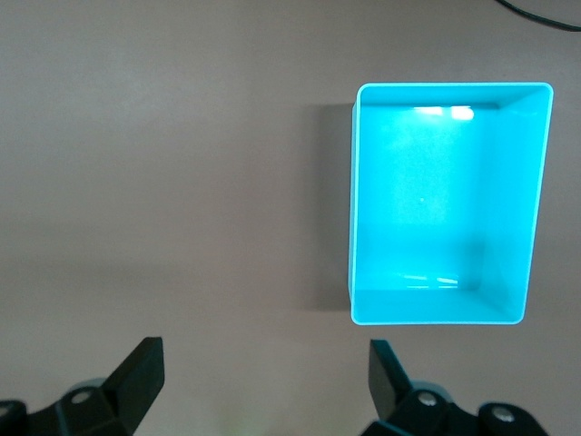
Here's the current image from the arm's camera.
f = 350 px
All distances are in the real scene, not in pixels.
**Question:** Calculate the distance from the spot at column 86, row 329 to the spot at column 477, row 335. No need to be exact.
**Answer:** 0.67 metres

**Question:** Calculate the distance from the spot at column 73, row 99 to the spot at column 392, row 133. No need to be exact.
**Answer:** 0.49 metres

**Question:** Calculate the distance from the spot at column 116, row 316 to the spot at column 75, row 52. No need to be exact.
**Answer:** 0.43 metres

**Question:** what is distance of the spot at column 116, row 316 to the camera
No need to be exact.
**Answer:** 0.60 metres

**Question:** depth from camera for the spot at column 477, row 335
No need to be exact.
**Answer:** 0.59 metres

**Question:** How far away from the viewer does the spot at column 392, row 133 sit? No need to be exact.
**Answer:** 0.54 metres

